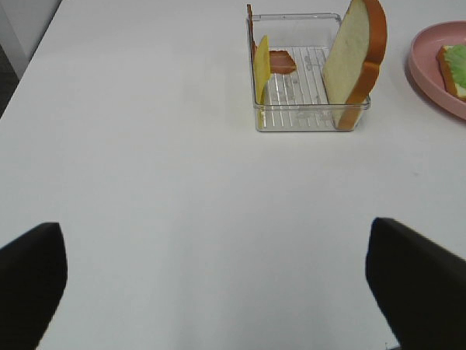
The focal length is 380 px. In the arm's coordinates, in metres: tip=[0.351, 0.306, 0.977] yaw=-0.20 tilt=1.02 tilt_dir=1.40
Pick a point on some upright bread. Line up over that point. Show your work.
Upright bread: pixel (353, 54)
Where the gripper would land: below the image
Error right in the image ≈ 0.152 m
Error up in the image ≈ 0.297 m
Image right, in the arm's axes = (cos(yaw), sin(yaw)) = (cos(-0.20), sin(-0.20)) = (0.980, -0.199)
Image up, in the arm's axes = (-sin(yaw), cos(yaw)) = (0.199, 0.980)
Move = error right · image right + error up · image up = 0.152 · (0.980, -0.199) + 0.297 · (0.199, 0.980) = (0.208, 0.261) m
Target = tip + move = (0.351, 0.306) + (0.208, 0.261) = (0.559, 0.567) m
Distance to move = √(0.208² + 0.261²) = 0.334 m
Already lined up (within 0.02 m)? 0.334 ≥ 0.02, so no
